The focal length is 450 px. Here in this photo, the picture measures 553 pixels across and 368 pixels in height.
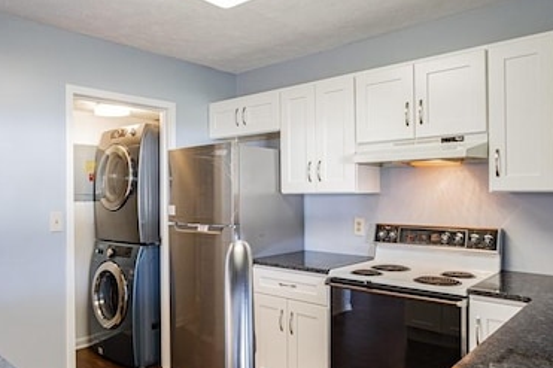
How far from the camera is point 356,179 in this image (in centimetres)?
289

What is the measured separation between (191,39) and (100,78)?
2.16 ft

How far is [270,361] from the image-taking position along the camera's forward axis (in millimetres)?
2856

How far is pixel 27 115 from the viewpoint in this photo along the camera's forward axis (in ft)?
8.58

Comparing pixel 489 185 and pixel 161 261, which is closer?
pixel 489 185

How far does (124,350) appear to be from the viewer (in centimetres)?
332

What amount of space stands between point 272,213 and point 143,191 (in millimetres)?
984

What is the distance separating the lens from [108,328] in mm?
3448

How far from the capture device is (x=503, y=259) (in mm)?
2631

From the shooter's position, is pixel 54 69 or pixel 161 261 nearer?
pixel 54 69

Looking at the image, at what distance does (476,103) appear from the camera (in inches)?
96.7

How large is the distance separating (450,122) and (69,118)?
89.0 inches

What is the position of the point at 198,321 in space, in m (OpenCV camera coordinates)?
(-0.54, 0.96, 3.07)

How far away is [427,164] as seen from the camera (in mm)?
2843

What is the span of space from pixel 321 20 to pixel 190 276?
1888mm

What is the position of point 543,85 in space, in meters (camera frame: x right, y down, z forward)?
(1.24, -0.45, 2.23)

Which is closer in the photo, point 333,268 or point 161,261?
point 333,268

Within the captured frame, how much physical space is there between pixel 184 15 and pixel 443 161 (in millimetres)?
1720

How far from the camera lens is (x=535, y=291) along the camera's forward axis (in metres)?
2.09

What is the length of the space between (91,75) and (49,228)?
103 cm

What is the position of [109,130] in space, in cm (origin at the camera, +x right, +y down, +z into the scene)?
(-154, -49, 410)
